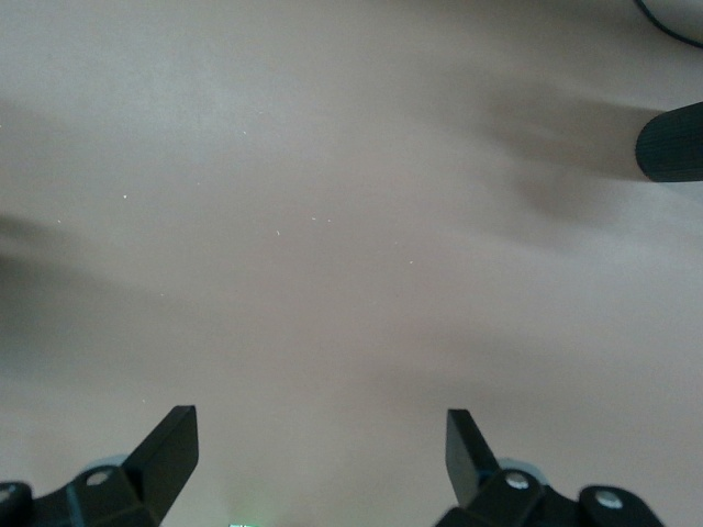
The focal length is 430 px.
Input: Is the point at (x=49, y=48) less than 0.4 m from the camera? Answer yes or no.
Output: No
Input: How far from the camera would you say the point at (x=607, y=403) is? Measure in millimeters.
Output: 643 mm from the camera.
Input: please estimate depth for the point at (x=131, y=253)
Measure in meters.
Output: It's roughly 0.609 m from the lens.
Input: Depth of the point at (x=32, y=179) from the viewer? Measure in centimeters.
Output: Around 59.2 cm.
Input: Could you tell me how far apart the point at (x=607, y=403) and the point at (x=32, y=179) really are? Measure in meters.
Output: Best guess: 0.905 m.
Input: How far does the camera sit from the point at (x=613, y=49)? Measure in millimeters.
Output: Looks like 563 mm.
